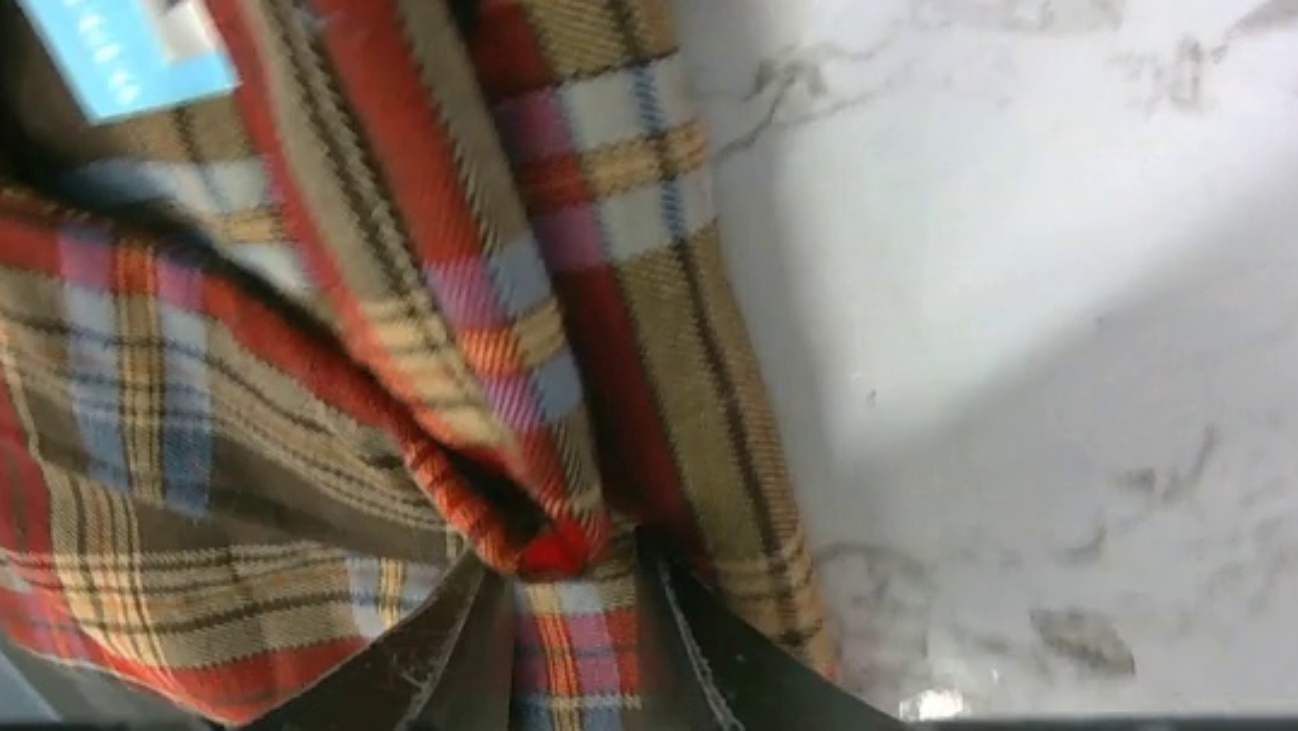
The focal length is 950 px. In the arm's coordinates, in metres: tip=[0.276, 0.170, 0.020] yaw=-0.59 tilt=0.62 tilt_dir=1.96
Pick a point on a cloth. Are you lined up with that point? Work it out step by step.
Cloth: at (305, 377)
Spot straight below the gripper: (574, 556)
Offset right in the image: about -0.034 m
Offset up in the image: about 0.031 m
Image right, in the arm's axes = (cos(yaw), sin(yaw)) = (cos(-0.59), sin(-0.59)) = (0.831, -0.556)
Image up, in the arm's axes = (-sin(yaw), cos(yaw)) = (0.556, 0.831)
Move = offset right * image right + offset up * image up = -0.034 * (0.831, -0.556) + 0.031 * (0.556, 0.831) = (-0.011, 0.045) m
Target = tip + move = (0.276, 0.170) + (-0.011, 0.045) = (0.265, 0.215) m
Length of the move = sqrt((-0.011)^2 + 0.045^2) = 0.046 m
Lined up (within 0.02 m)? 0.046 >= 0.02, so no
